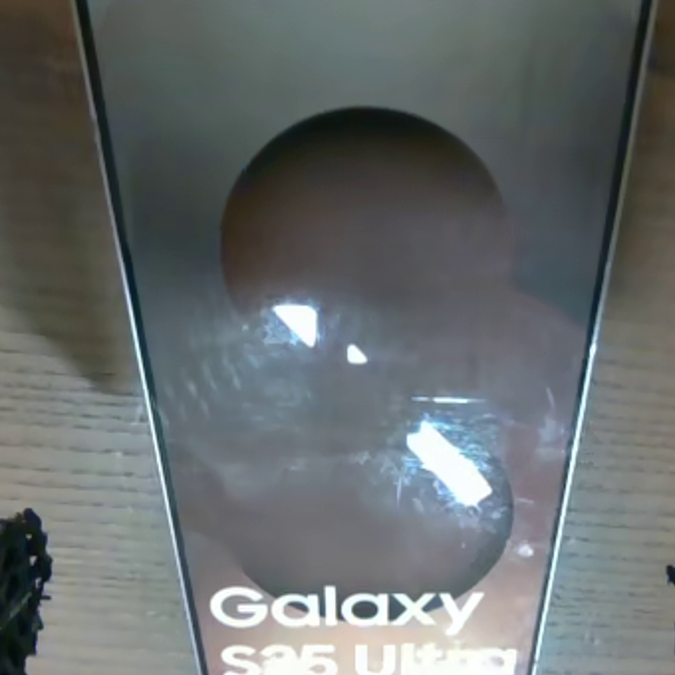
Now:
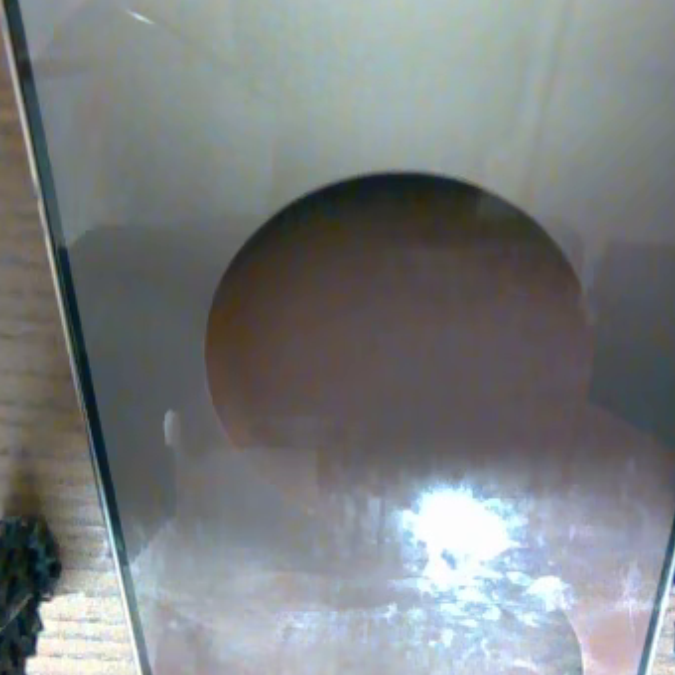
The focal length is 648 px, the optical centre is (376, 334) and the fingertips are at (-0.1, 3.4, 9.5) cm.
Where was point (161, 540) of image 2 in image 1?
[185, 399]
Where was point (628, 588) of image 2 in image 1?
[545, 437]
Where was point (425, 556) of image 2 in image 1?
[389, 413]
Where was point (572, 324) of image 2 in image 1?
[497, 228]
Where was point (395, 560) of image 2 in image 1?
[366, 416]
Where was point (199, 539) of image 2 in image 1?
[215, 397]
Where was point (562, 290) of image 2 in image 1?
[488, 200]
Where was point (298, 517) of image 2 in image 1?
[291, 381]
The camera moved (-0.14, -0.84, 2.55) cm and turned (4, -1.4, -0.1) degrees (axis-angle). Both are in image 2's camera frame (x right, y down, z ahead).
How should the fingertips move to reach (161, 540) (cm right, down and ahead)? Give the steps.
Match in image 1: (185, 399)
Lens distortion: small
Corrected for the turn = (185, 399) rotated by (-4, 1.4, 0.1) degrees = (200, 444)
Disparity in y = 444 - 540 = -96 px
Pixels from centre = 444 - 334 = 110 px
Depth = (focal length × move down - pixels from centre × move ahead) / disparity = (648 × (-0.84) - 110 × 2.55) / (-96) = (-544.32 - 280.5) / (-96) = -824.82 / (-96) = 8.6 cm
Right of the camera = (x - centre x) × depth / focal length = (161 - 376) × 8.6 / 648 = -2.9 cm
Down from the camera = (y - centre y) × depth / focal length = (540 - 334) × 8.6 / 648 = 2.7 cm
Offset = (right, down, depth) - fingertips = (-2.9, 2.7, 8.6) - (-0.1, 3.4, 9.5) = (-2.8, -0.7, -0.9) cm
Between the fingers? maybe
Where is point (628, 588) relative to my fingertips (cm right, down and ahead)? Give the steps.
Match in image 1: (545, 437)
Lens distortion: small
Corrected for the turn = (545, 437) rotated by (-4, 1.4, 0.1) degrees = (564, 485)
Disparity in y = 485 - 588 = -103 px
Pixels from centre = 485 - 334 = 151 px
Depth = (focal length × move down - pixels from centre × move ahead) / disparity = (648 × (-0.84) - 151 × 2.55) / (-103) = (-544.32 - 385.05) / (-103) = -929.37 / (-103) = 9.0 cm
Right of the camera = (x - centre x) × depth / focal length = (628 - 376) × 9.0 / 648 = 3.5 cm
Down from the camera = (y - centre y) × depth / focal length = (588 - 334) × 9.0 / 648 = 3.5 cm
Offset = (right, down, depth) - fingertips = (3.5, 3.5, 9.0) - (-0.1, 3.4, 9.5) = (3.6, 0.1, -0.5) cm
Between the fingers? maybe
